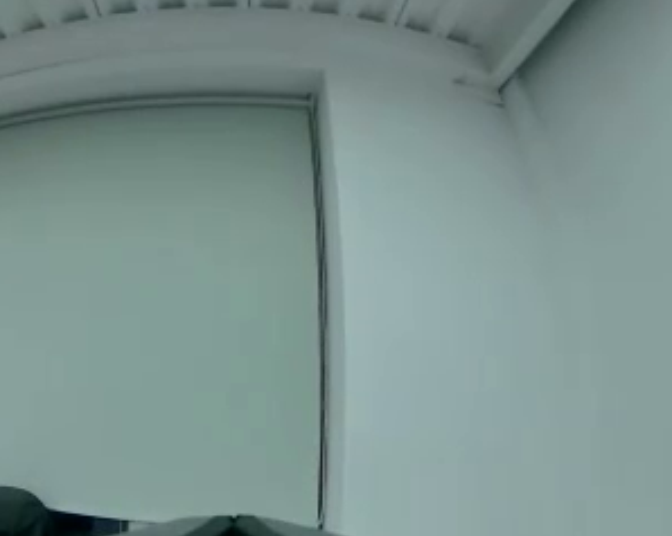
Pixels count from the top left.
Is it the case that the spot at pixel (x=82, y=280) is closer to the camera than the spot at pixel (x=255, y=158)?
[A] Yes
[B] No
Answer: [A] Yes
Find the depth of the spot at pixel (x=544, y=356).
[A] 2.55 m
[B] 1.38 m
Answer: [B] 1.38 m
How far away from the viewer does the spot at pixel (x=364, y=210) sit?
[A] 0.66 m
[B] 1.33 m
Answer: [B] 1.33 m
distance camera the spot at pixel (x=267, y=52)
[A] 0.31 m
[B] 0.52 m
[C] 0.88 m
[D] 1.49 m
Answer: [D] 1.49 m
